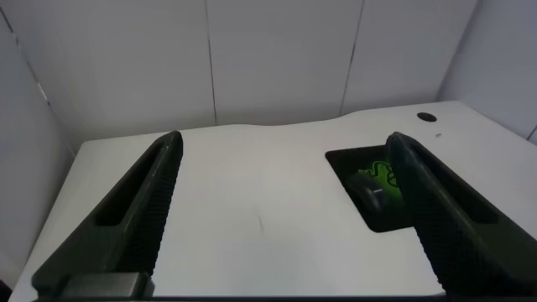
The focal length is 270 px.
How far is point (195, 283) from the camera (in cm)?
41.3
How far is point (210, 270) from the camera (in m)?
0.432
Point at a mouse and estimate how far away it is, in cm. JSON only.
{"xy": [362, 184], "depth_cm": 58.2}
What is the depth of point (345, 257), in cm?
45.7
